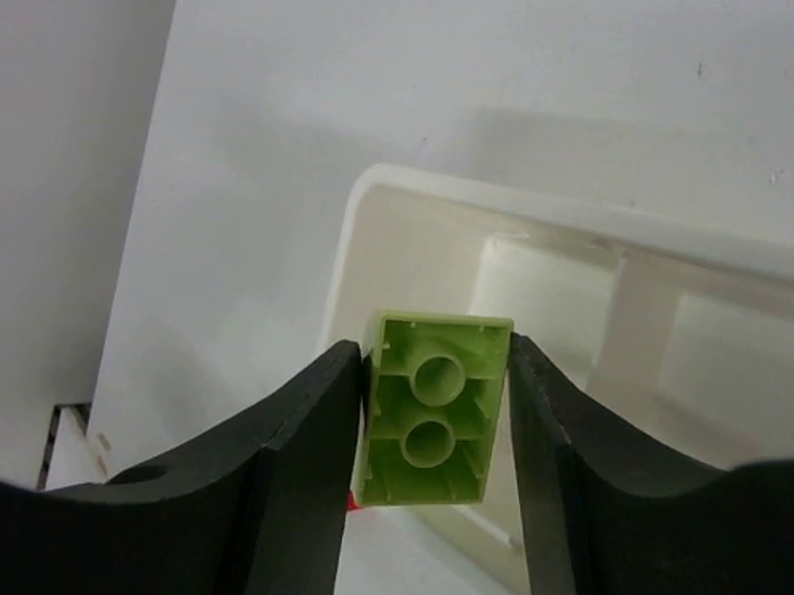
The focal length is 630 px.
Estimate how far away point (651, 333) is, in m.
0.176
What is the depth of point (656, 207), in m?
0.196
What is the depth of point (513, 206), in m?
0.159
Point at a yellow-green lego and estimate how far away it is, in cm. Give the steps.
Position in the image: (438, 368)
Opposite edges: (364, 406), (497, 417)
Apparent span = √((497 − 364)² + (417 − 406)²) = 133 px
Physical span ≈ 3.2 cm
Distance from the camera = focal length × physical span / apparent span = 630 × 3.2 / 133 = 15.2 cm
